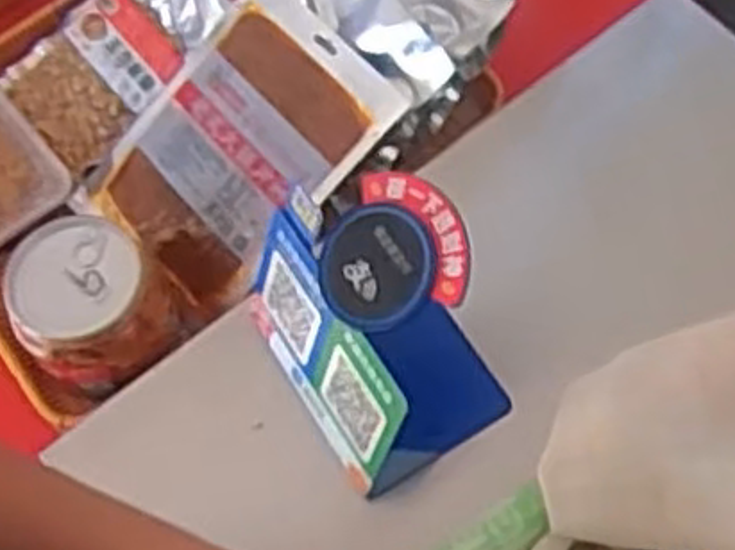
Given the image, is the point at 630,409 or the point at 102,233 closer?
the point at 630,409

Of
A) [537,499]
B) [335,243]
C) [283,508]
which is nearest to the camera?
[537,499]

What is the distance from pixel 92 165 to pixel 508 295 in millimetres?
370

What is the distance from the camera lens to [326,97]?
94.0 centimetres

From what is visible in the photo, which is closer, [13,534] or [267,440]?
[13,534]

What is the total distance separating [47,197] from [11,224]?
1.45 inches

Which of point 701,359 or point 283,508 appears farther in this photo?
point 283,508

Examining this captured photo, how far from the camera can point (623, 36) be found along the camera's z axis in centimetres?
97.6

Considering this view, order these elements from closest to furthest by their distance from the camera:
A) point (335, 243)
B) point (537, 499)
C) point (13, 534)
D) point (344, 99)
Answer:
point (13, 534) → point (537, 499) → point (335, 243) → point (344, 99)

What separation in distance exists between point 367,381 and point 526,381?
0.22 meters

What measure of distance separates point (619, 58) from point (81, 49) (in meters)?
0.46

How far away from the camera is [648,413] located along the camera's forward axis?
670mm

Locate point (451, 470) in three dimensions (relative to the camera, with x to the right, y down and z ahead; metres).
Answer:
(0.062, 0.143, 0.885)

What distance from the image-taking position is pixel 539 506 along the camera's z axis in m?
0.66

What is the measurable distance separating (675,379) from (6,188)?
0.59 metres

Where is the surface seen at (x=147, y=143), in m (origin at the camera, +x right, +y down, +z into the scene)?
(-0.182, -0.109, 1.011)

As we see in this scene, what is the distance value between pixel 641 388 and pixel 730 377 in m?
0.05

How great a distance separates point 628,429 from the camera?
0.67 meters

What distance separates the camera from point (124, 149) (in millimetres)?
1025

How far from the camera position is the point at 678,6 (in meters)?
0.98

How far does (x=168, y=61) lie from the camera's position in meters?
1.03

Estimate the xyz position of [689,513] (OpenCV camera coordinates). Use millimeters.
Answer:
(172, 128, 643)

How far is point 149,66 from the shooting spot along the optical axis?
1.03 meters
